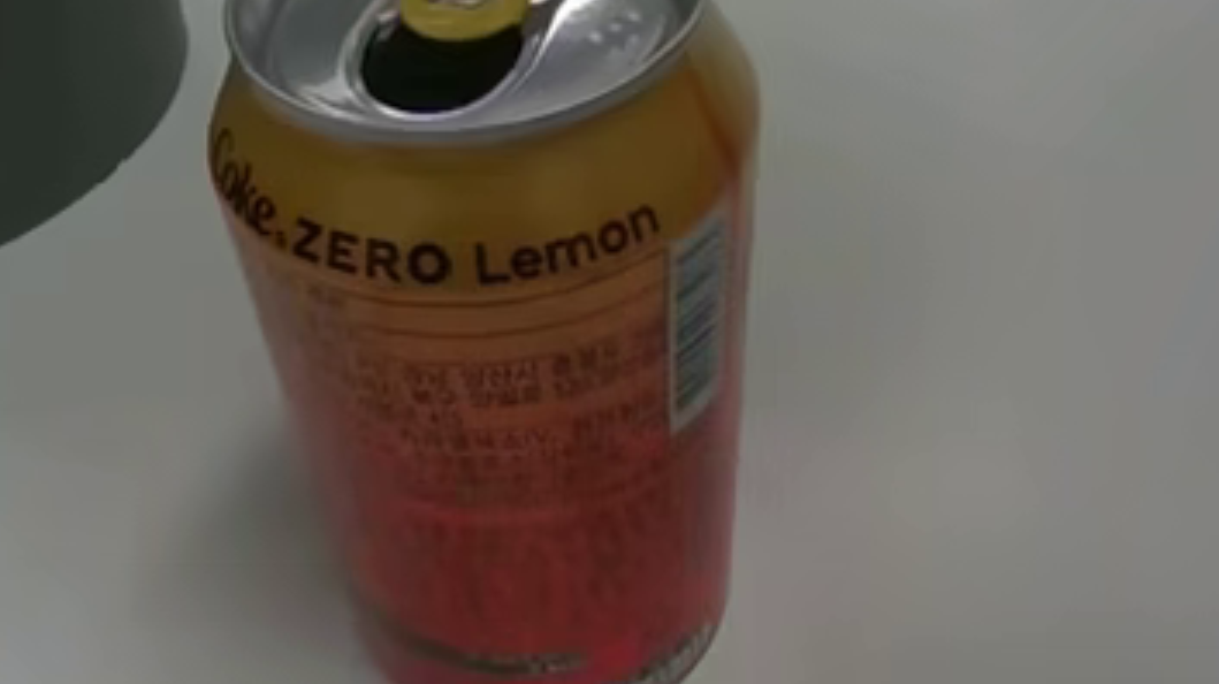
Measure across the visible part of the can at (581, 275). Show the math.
Physical size ≈ 6.1 cm
Edge pixels: (280, 377), (752, 218)
Apparent size = sqrt((752 - 280)^2 + (377 - 218)^2) = 498 px
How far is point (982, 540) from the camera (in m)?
0.245
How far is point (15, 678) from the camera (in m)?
0.243
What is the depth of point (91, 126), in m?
0.328
